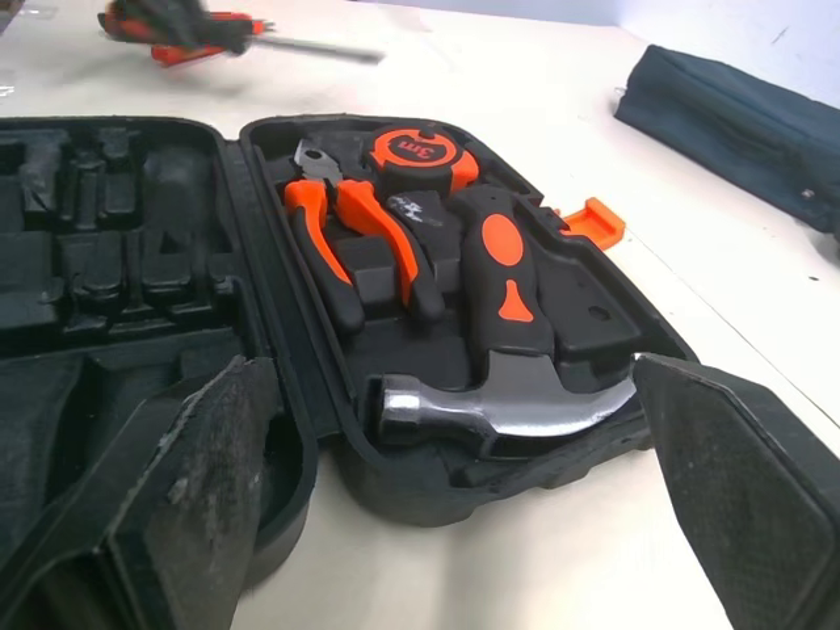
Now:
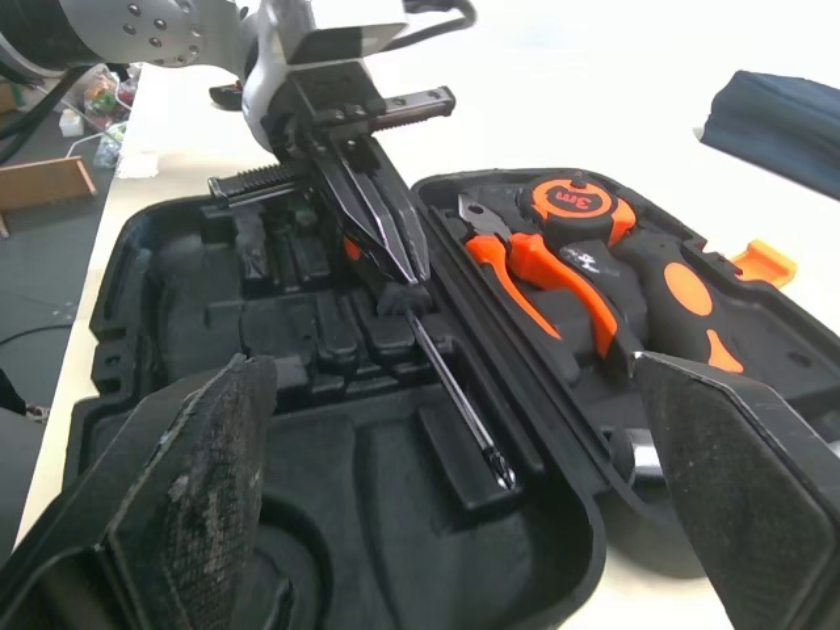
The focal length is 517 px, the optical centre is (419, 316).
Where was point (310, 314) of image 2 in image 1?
[87, 250]
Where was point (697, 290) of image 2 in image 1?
[512, 241]
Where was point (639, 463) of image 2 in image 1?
[390, 409]
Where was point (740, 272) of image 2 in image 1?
[567, 228]
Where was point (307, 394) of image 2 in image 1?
[56, 334]
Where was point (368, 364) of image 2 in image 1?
[138, 304]
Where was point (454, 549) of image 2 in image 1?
hidden
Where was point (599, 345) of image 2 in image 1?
[402, 294]
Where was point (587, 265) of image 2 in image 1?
[411, 214]
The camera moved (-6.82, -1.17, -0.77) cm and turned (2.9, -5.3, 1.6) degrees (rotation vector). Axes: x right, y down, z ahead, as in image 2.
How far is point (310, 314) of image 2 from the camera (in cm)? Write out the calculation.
Match in image 1: (87, 250)
Lens distortion: small
Corrected for the turn = (87, 250) rotated by (-2.9, 5.3, -1.6) degrees = (151, 287)
Parallax in x = 151 - 310 = -159 px
Pixels from centre = 151 - 419 = -268 px
Depth = (focal length * move right - pixels from centre * move ahead) / parallax = (517 * (-6.82) - (-268) * (-0.77)) / (-159) = (-3525.94 - 206.36) / (-159) = -3732.3 / (-159) = 23.5 cm
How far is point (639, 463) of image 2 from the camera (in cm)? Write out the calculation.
Match in image 1: (390, 409)
Lens distortion: small
Corrected for the turn = (390, 409) rotated by (-2.9, 5.3, -1.6) degrees = (441, 436)
Parallax in x = 441 - 639 = -198 px
Pixels from centre = 441 - 419 = 22 px
Depth = (focal length * move right - pixels from centre * move ahead) / parallax = (517 * (-6.82) - 22 * (-0.77)) / (-198) = (-3525.94 - (-16.94)) / (-198) = -3509 / (-198) = 17.7 cm
